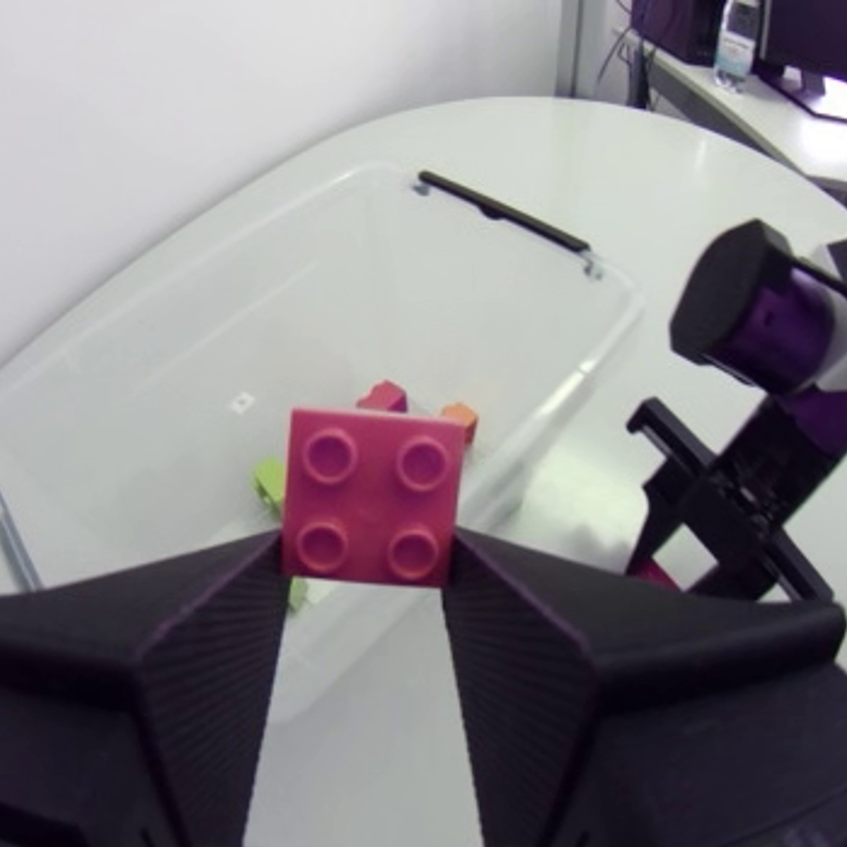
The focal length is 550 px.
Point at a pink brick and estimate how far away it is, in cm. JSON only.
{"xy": [373, 470], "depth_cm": 9.9}
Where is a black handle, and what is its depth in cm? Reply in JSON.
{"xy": [487, 204], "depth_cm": 26.3}
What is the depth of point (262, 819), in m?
0.243
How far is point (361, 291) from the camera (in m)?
0.344
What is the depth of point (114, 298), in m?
0.538
